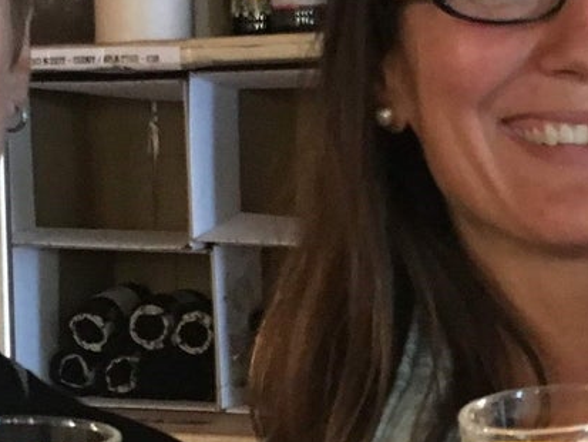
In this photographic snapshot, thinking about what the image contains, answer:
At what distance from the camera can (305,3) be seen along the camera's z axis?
2.89 metres

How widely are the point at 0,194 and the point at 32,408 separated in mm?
1726

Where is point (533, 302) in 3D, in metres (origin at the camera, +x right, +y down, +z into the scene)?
(0.26, 0.09, 1.57)

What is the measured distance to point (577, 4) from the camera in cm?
144

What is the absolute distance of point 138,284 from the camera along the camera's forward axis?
377 cm

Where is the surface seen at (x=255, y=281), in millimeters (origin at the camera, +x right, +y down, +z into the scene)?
(-86, 137, 3271)

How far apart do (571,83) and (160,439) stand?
0.62 m

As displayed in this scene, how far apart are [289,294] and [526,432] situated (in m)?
0.67

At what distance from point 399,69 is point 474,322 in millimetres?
294

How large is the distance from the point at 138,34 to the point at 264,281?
66cm

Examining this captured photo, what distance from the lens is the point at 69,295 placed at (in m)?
3.60

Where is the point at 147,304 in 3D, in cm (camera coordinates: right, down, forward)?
(-34, 20, 342)

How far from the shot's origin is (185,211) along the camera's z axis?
3.76 meters

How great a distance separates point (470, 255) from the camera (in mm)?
1616

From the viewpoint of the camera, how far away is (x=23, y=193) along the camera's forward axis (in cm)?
346

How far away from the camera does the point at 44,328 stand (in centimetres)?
349

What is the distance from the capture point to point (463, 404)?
60.0 inches
